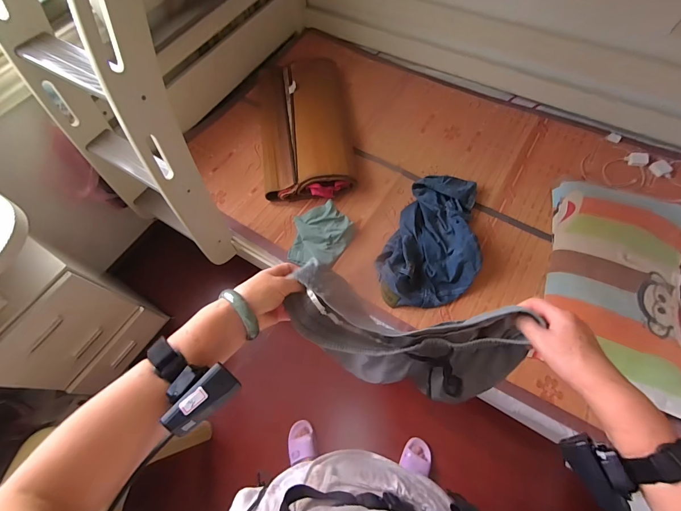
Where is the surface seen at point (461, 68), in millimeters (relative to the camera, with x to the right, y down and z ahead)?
(601, -932, 1586)

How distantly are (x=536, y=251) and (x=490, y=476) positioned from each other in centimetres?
83.5

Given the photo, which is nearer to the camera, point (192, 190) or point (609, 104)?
point (192, 190)

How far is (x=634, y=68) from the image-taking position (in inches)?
48.79

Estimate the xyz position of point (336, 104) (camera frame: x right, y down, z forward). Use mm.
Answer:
(-19, -682, 1446)

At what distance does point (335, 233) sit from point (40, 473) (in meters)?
0.961

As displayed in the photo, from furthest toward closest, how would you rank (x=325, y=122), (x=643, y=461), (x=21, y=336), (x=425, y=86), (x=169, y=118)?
(x=425, y=86), (x=325, y=122), (x=21, y=336), (x=169, y=118), (x=643, y=461)

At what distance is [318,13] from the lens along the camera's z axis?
1708 mm

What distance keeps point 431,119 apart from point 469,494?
153.4 cm

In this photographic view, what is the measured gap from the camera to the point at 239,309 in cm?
36.4

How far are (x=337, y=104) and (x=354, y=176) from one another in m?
0.401

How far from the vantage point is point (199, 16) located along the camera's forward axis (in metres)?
1.301

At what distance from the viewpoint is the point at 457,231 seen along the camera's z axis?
110.2 centimetres

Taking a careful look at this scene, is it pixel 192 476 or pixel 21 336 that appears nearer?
pixel 21 336

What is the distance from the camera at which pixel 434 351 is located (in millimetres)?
431

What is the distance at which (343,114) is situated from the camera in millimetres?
1419

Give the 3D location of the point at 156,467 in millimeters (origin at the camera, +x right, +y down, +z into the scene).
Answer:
(-547, 628, 945)

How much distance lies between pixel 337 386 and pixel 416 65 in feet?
5.354

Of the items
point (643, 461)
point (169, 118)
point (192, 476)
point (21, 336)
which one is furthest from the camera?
point (192, 476)

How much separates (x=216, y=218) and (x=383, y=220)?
61.4 centimetres

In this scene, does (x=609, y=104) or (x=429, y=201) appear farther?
(x=609, y=104)

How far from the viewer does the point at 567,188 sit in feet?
3.780

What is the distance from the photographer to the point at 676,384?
80.0 centimetres
